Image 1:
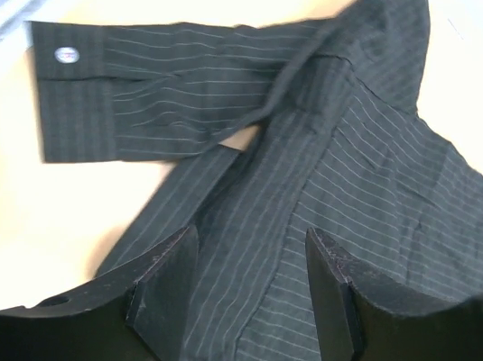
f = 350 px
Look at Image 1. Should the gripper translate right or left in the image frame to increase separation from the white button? Right
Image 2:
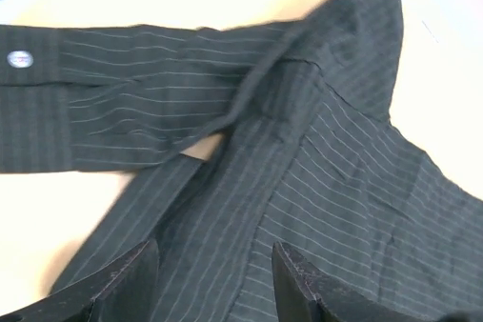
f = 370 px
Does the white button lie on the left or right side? Left
